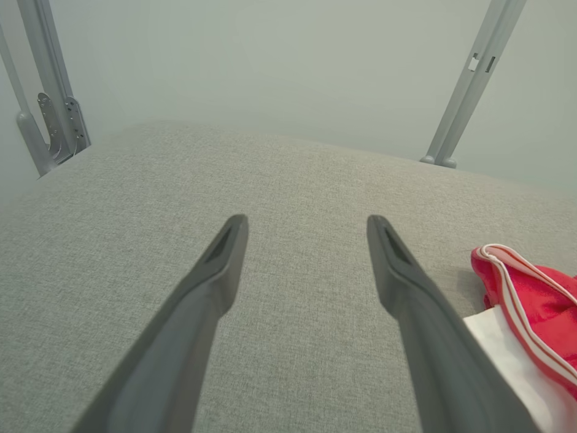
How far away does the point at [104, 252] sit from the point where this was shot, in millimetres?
About 247 millimetres
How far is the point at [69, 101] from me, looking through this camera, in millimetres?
About 716 millimetres
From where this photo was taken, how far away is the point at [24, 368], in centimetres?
About 17.9 centimetres
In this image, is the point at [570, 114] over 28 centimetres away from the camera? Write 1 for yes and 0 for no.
1
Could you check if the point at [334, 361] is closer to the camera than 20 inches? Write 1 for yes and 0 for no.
1
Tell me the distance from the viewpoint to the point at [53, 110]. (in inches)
About 27.7 inches
